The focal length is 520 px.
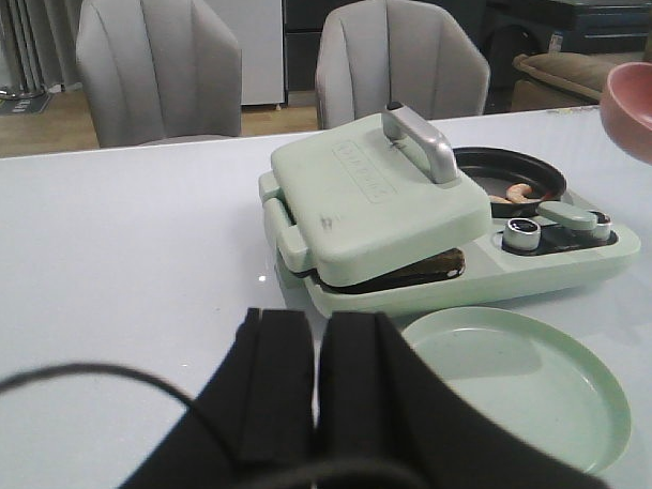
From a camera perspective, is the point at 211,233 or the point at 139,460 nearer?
the point at 139,460

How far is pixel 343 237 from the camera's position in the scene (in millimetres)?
453

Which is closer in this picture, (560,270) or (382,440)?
(382,440)

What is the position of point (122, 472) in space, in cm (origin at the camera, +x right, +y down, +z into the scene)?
(-14.2, 15.9, 37.7)

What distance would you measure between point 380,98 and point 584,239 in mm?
1016

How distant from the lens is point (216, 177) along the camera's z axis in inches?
31.35

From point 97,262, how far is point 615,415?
526 millimetres

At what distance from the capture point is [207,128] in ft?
5.76

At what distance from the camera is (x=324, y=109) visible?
133.8 cm

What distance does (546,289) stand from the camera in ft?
1.70

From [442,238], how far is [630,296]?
0.826ft

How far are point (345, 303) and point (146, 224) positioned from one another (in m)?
0.34

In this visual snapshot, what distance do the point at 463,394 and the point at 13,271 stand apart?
0.49 meters

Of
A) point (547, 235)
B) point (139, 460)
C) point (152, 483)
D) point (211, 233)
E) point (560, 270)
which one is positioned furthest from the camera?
point (211, 233)

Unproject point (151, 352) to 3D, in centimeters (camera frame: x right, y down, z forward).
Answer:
(-15.7, 9.7, 47.9)

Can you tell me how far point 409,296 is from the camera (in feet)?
1.56

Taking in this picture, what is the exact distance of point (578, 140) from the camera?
946 mm

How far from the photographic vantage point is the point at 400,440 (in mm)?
79

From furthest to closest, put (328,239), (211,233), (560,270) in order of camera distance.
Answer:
(211,233) → (560,270) → (328,239)

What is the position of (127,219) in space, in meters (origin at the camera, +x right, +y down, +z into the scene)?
(-0.257, -0.032, 0.683)

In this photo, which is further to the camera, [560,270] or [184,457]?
[560,270]

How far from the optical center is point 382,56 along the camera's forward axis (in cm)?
143.2
